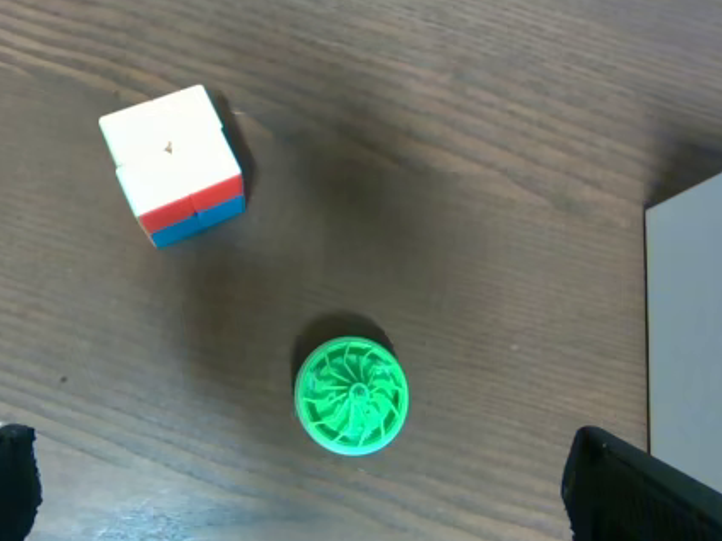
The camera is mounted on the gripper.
how far is the colourful cube off the gripper centerline, left or right? Use a full sentence.
Relative to the jaws, the side-to-side position of the colourful cube is 4.9 centimetres to the left.
Along the gripper's pointing direction, would the colourful cube lie beyond a 24 centimetres advance?
no
